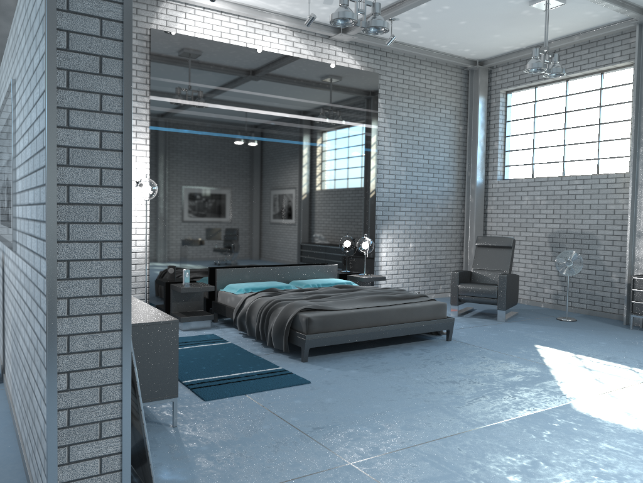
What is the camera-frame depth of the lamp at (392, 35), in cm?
751.3
